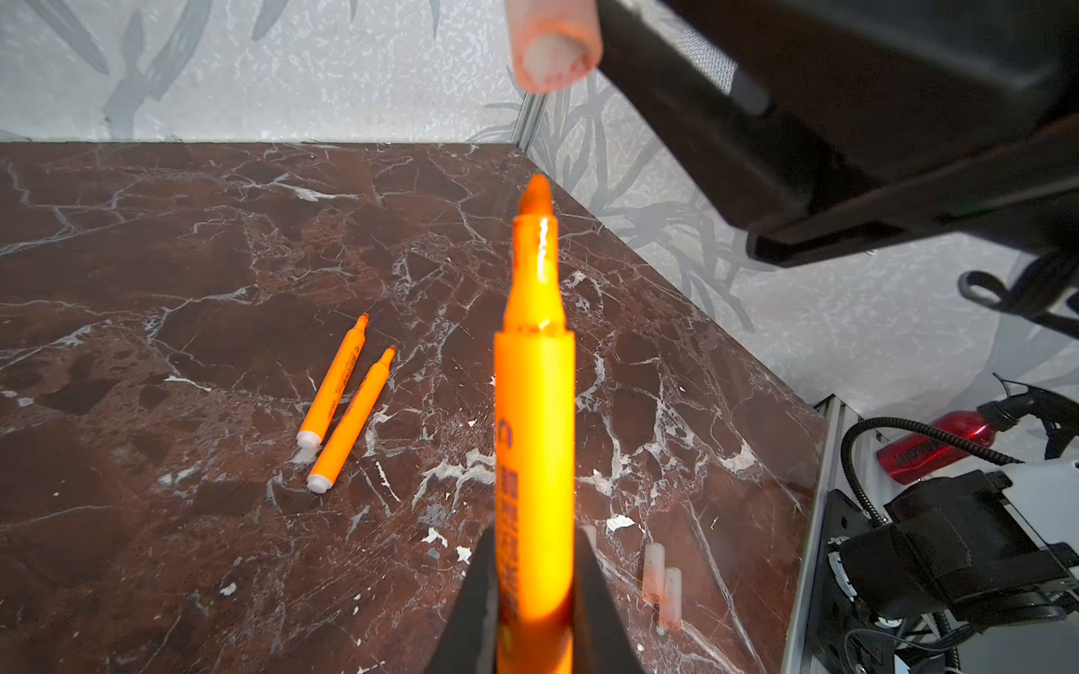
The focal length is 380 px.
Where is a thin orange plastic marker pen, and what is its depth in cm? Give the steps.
Location: (534, 342)
Edges: (496, 424), (574, 424)
Size in pixels = 574 - 496 = 78 px
Actual size: about 1.4 cm
Depth = focal length * actual size / size in pixels = 380 * 1.4 / 78 = 6.8 cm
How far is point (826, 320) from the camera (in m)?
0.587
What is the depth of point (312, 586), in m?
0.215
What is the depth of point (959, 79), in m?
0.047
